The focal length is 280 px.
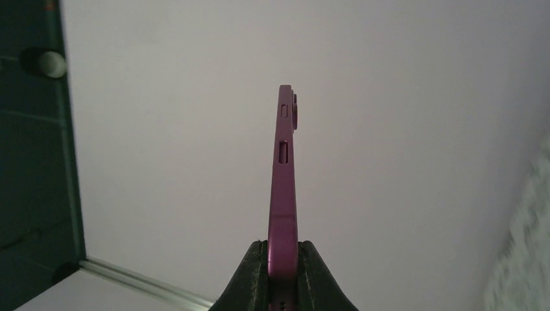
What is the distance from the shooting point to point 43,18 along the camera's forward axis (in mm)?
1714

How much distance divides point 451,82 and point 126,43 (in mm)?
613

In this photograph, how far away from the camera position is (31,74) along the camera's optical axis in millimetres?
1539

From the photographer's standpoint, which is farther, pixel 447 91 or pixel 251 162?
pixel 251 162

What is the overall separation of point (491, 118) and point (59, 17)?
2.840 ft

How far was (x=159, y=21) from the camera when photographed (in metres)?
0.545

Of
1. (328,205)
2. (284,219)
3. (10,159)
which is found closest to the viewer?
(284,219)

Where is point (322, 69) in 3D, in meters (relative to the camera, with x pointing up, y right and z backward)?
(0.146, 0.078, -0.478)

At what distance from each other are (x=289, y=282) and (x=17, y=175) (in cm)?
241.6

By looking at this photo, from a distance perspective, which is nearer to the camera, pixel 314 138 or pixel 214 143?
pixel 314 138

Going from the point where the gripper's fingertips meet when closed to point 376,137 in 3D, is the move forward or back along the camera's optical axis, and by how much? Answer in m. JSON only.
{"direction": "forward", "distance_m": 0.384}

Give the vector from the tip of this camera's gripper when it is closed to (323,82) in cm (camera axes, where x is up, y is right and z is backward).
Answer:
(15.8, 8.0, -38.7)

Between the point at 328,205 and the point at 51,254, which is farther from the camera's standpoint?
the point at 51,254

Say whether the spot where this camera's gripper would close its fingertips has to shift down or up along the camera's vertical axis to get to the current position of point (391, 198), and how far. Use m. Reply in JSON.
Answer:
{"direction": "down", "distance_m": 0.043}

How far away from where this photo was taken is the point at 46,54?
1.462 meters

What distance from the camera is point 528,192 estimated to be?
40.9 cm

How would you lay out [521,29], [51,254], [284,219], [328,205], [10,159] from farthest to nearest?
[51,254] → [10,159] → [328,205] → [521,29] → [284,219]

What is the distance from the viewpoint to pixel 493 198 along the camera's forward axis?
0.451 meters

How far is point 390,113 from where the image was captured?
0.464 m

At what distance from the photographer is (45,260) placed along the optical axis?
207.0 cm

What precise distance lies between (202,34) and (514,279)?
2.123 ft

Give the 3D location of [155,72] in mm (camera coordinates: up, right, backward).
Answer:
(169, -247, -575)

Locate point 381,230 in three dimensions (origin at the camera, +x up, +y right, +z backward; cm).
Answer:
(-14.0, 19.5, -51.6)

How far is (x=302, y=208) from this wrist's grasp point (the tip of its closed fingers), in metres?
0.464

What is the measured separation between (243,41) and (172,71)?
164 millimetres

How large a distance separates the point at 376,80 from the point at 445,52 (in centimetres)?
10.5

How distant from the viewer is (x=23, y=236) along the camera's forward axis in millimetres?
1927
